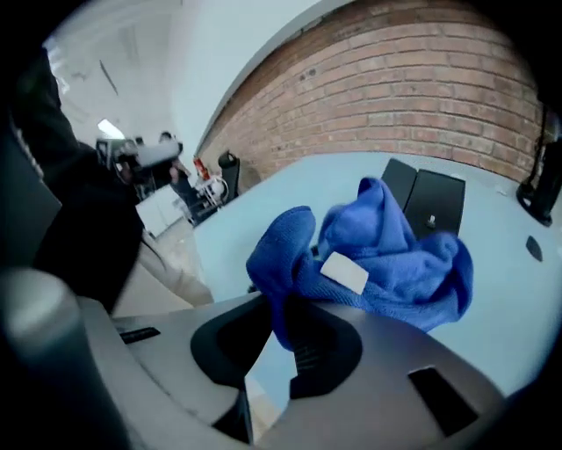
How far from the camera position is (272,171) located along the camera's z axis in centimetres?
124.4

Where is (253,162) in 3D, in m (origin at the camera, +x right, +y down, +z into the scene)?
(-0.313, -0.708, 1.389)

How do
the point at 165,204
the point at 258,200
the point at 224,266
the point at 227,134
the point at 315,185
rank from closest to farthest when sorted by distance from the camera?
the point at 224,266 → the point at 315,185 → the point at 258,200 → the point at 227,134 → the point at 165,204

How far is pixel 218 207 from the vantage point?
123.0cm

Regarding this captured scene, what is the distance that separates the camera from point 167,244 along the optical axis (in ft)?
9.23

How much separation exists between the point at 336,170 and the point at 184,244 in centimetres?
306.1

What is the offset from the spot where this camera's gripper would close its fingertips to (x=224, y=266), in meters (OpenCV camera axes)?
(-0.121, 0.040, 0.172)

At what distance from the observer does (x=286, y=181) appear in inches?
21.59

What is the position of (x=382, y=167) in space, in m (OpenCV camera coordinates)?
(0.353, -0.202, 0.377)

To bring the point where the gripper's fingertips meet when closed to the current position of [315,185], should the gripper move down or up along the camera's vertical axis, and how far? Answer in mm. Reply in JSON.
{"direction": "up", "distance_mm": 189}

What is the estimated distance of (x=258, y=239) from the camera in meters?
0.31

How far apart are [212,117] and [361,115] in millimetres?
1532

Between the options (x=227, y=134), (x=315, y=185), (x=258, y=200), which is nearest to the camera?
(x=315, y=185)

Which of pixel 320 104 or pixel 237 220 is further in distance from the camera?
pixel 320 104

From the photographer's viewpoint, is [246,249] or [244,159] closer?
[246,249]

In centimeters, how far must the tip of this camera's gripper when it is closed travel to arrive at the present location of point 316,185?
38.4

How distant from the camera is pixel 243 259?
27.5cm

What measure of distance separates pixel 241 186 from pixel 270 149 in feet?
3.90

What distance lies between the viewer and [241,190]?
226.9cm

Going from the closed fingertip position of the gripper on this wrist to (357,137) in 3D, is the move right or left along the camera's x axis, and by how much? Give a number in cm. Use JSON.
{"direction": "right", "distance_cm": 38.2}

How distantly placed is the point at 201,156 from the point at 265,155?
9.504 ft

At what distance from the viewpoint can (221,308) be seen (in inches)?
2.69

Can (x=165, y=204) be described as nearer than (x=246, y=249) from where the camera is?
No

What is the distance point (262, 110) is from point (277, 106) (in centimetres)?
17.1

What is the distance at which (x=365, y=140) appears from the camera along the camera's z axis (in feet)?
1.67

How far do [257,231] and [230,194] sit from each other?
125.7 centimetres

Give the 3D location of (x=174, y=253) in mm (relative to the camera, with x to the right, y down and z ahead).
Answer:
(-2261, 597, 2334)
